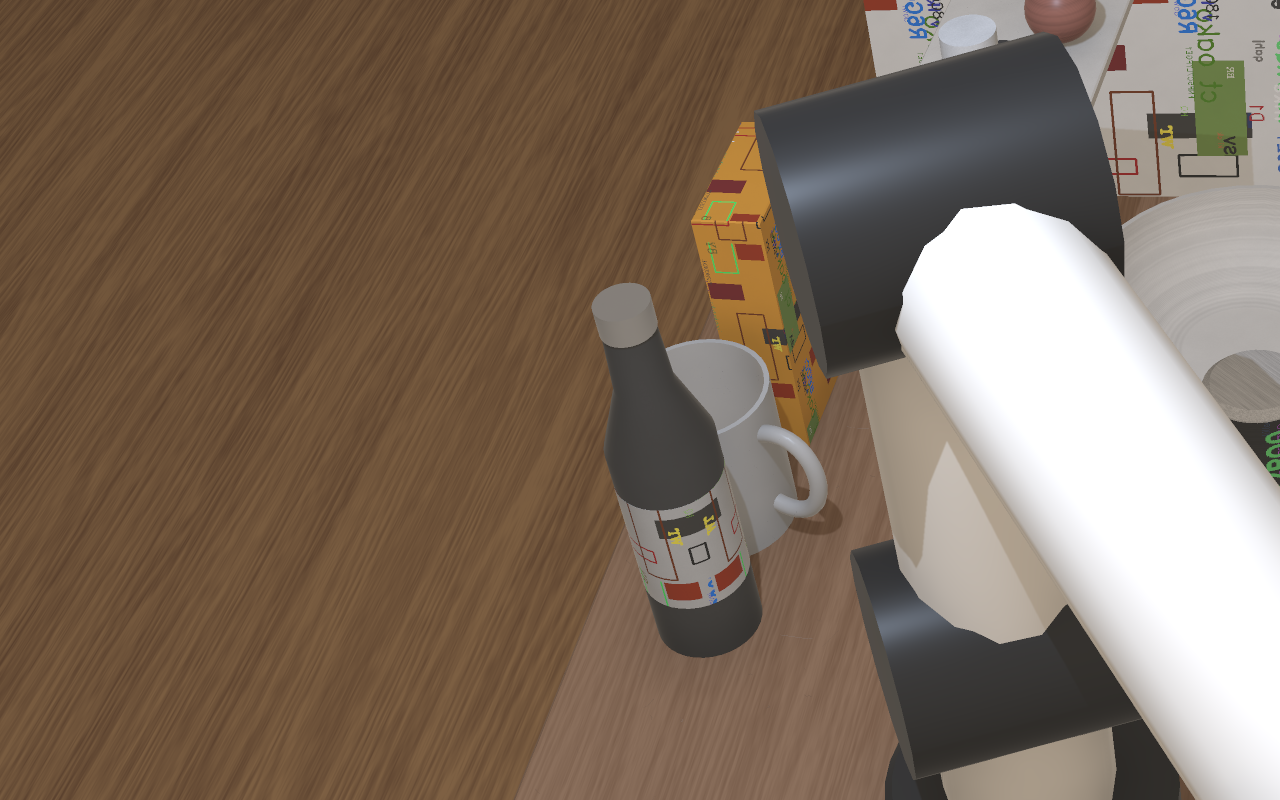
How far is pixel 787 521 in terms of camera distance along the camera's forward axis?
127.6cm

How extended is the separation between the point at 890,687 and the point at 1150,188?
987 millimetres

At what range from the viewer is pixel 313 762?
2164 mm

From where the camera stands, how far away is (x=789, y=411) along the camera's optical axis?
1.310 m

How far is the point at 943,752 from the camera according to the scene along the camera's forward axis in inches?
37.91

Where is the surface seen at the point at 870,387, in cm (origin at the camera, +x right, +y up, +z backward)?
(9.3, 0.5, -89.4)

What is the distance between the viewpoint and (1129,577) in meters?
0.734

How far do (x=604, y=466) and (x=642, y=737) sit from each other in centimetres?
122.0

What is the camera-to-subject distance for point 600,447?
242.3 centimetres

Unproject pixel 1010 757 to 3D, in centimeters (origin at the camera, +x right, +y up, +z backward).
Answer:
(16.7, -16.1, -99.4)

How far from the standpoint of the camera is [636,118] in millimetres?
2896

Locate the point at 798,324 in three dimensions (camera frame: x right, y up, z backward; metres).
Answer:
(0.093, 0.044, -1.290)

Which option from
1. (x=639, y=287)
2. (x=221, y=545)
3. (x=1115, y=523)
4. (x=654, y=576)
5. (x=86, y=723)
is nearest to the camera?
(x=1115, y=523)

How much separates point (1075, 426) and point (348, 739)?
59.88 inches

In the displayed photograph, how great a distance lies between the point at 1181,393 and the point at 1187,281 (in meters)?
0.605

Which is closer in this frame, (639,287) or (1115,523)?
(1115,523)

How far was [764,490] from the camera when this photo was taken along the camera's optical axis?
124.7 centimetres

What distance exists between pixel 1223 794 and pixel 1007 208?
22.6 cm

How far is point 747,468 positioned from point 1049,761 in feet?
0.962

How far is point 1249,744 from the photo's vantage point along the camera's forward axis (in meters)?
0.697

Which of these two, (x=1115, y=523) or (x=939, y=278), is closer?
(x=1115, y=523)

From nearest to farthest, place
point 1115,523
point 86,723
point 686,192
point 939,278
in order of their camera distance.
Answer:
point 1115,523 → point 939,278 → point 86,723 → point 686,192
